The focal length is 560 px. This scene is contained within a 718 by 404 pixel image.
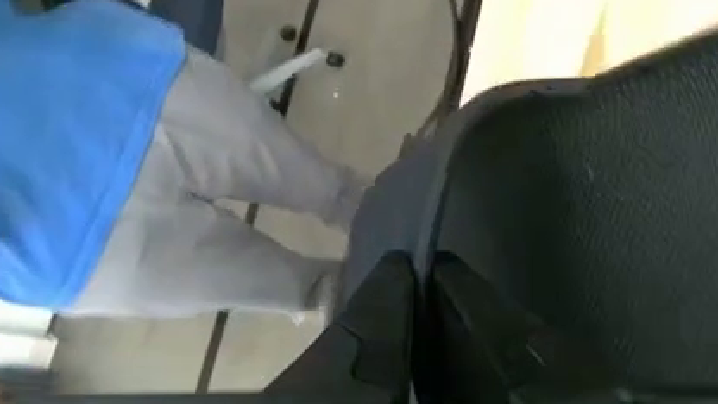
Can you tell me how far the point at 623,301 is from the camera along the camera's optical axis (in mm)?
130

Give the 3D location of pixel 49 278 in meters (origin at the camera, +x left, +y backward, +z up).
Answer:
(0.364, -0.665, -0.090)

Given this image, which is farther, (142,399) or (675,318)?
(675,318)

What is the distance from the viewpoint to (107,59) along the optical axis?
0.666 metres

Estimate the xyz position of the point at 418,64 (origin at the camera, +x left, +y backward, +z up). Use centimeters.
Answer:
(-19.3, -178.2, 44.2)

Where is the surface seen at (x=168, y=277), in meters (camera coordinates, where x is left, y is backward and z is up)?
(0.267, -0.794, -0.105)

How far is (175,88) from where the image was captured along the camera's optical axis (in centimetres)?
73.9

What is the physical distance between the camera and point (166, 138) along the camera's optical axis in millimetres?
735

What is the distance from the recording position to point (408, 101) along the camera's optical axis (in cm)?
176.7

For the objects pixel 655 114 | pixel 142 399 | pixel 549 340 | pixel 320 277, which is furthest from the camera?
pixel 320 277

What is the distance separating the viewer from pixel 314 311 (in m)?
1.103

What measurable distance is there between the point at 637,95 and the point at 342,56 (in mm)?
2036

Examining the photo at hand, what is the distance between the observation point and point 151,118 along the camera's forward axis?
702 mm

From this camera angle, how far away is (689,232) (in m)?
0.125

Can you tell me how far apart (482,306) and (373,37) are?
200.3 centimetres

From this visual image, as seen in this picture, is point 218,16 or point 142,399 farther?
point 218,16

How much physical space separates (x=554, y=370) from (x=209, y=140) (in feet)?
2.540

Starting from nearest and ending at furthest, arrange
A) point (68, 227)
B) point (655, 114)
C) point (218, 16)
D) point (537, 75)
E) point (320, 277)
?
point (655, 114)
point (537, 75)
point (68, 227)
point (320, 277)
point (218, 16)

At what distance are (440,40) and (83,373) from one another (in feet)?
7.617

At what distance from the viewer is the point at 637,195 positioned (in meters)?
0.124

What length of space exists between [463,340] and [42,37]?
0.678 meters

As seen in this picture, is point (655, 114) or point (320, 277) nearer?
point (655, 114)

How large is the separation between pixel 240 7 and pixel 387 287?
2940mm
